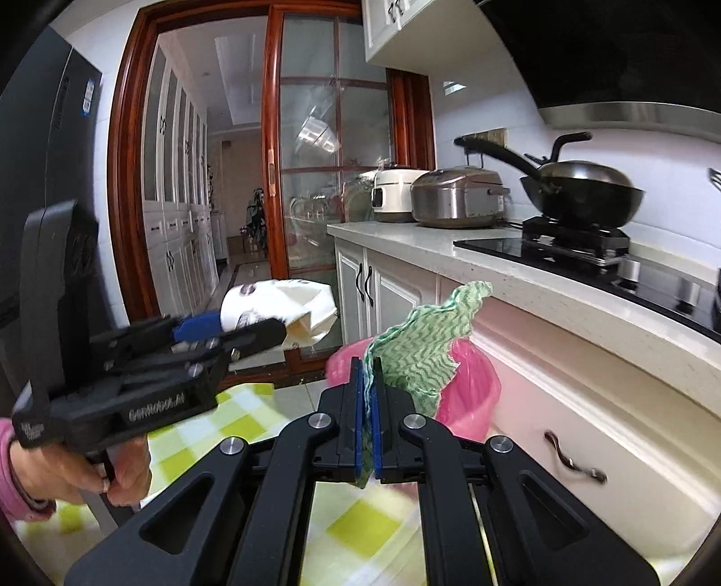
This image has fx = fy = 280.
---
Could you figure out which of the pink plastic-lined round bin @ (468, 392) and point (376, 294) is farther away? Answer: point (376, 294)
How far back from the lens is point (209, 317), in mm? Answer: 178 mm
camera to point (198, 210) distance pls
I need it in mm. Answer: 2477 mm
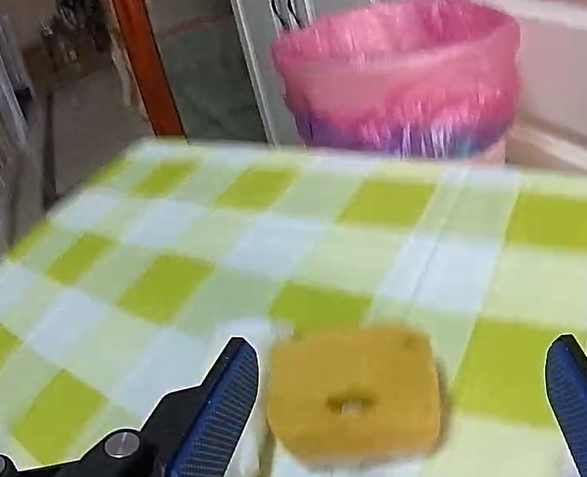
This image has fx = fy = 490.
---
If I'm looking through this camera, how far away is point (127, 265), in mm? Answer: 356 mm
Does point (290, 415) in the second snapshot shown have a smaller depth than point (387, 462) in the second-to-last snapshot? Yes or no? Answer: no
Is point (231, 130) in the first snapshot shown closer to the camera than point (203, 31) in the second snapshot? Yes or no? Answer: no
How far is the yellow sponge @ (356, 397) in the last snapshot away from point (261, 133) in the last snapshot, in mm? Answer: 1555 mm
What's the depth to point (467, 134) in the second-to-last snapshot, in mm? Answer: 1030 mm
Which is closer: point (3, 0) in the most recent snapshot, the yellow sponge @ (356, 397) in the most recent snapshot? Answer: the yellow sponge @ (356, 397) in the most recent snapshot
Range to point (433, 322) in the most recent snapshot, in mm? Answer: 239 mm
